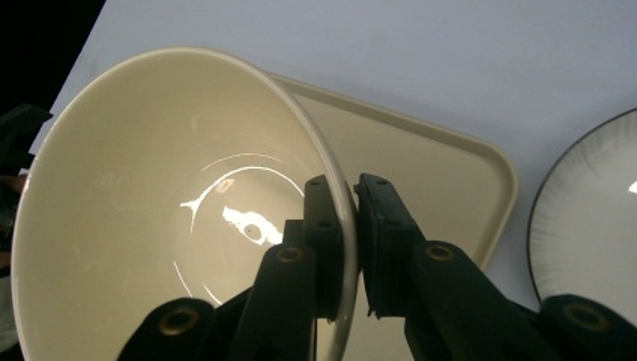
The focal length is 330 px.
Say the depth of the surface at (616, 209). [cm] Somewhere near 20.4cm.
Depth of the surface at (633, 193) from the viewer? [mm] Close to 203mm.
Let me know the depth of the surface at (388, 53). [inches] Close to 11.3in.
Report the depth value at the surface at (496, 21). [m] Estimated at 0.258m.
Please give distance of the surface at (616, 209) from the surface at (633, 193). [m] About 0.014m apart.
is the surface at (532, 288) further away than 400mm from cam No.
